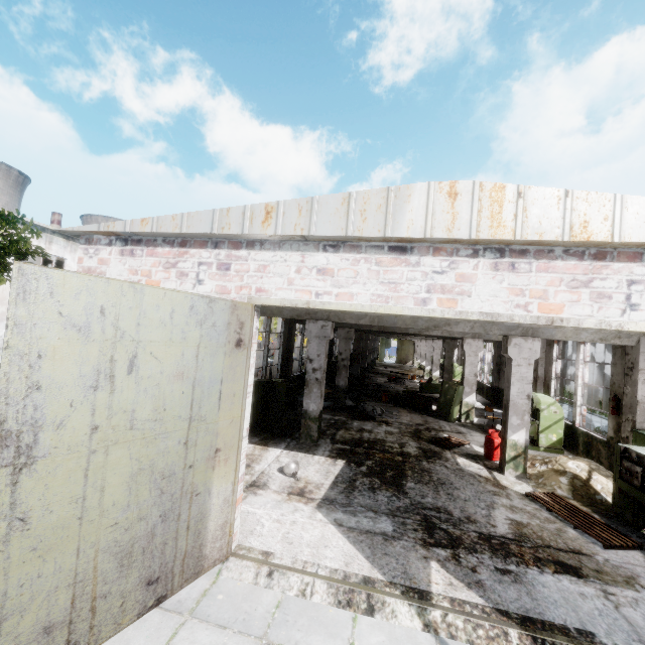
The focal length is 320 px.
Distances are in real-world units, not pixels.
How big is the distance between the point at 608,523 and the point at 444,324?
5.64 metres

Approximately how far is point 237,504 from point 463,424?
12.3 metres

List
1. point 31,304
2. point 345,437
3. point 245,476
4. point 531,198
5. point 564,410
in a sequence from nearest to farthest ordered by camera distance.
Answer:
1. point 31,304
2. point 531,198
3. point 245,476
4. point 345,437
5. point 564,410

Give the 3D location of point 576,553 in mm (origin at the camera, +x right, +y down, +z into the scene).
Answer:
(4540, 4127, 5754)

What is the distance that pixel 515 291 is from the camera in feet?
14.0

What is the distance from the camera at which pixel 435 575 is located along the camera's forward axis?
4.89 m

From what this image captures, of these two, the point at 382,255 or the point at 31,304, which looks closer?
the point at 31,304

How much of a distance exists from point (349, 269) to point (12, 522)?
14.5ft

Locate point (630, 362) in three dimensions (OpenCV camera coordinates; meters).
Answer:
(8.45, 1.09, 8.85)

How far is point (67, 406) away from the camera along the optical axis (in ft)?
9.96

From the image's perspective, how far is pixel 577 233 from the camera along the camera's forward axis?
3943 millimetres

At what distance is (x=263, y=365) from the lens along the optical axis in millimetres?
14250

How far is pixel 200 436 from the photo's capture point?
4309 mm

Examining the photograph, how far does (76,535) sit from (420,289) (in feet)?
15.7

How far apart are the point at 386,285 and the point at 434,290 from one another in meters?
0.67

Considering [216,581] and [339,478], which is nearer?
[216,581]

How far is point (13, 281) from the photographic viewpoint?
268 centimetres

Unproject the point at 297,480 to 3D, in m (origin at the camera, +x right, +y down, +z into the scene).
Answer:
(-0.58, 3.72, 7.61)

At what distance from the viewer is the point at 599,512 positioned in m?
7.38

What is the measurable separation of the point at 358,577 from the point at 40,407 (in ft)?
15.2

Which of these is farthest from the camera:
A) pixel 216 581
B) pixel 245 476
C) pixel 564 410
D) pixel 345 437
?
pixel 564 410

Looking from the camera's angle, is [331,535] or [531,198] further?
[331,535]

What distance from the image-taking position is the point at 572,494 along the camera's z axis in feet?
26.3
